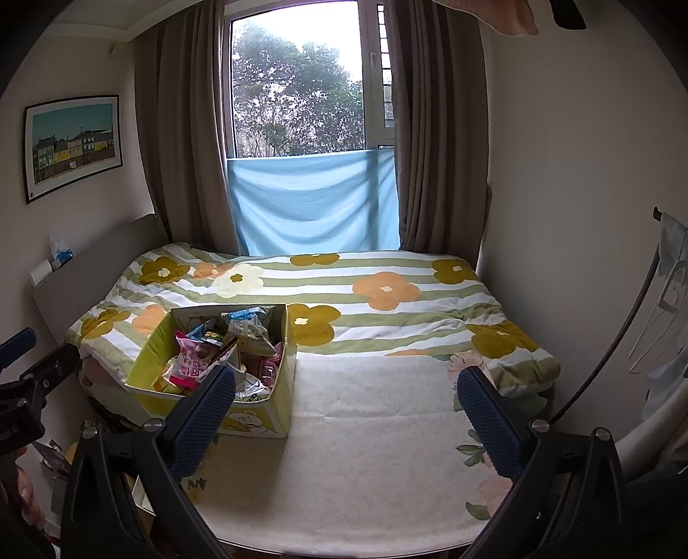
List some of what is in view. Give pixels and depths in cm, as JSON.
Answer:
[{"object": "cream sheet", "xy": [365, 451], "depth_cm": 39.3}, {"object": "light blue cloth", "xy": [313, 202], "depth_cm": 162.0}, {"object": "pink packet", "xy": [194, 365], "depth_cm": 42.7}]

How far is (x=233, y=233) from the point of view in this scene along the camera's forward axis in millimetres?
1643

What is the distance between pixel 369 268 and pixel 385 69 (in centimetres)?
139.6

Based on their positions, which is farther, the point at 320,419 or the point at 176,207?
the point at 176,207

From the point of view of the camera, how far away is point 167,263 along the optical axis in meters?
1.30

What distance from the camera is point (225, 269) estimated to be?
4.449ft

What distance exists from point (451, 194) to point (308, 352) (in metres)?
1.28

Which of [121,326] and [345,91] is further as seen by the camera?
[345,91]

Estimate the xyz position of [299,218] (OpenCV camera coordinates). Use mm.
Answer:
(-295, -491, 1659)

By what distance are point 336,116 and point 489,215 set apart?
119.4 cm

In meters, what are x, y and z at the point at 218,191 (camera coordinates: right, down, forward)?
(-0.813, -0.657, 1.482)

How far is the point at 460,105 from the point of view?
1198mm

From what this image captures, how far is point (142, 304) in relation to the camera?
975 mm

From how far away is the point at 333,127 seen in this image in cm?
153.3

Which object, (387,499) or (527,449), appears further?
(387,499)

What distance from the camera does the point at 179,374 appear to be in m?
0.41

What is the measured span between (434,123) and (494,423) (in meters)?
1.69

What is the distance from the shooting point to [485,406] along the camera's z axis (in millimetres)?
91
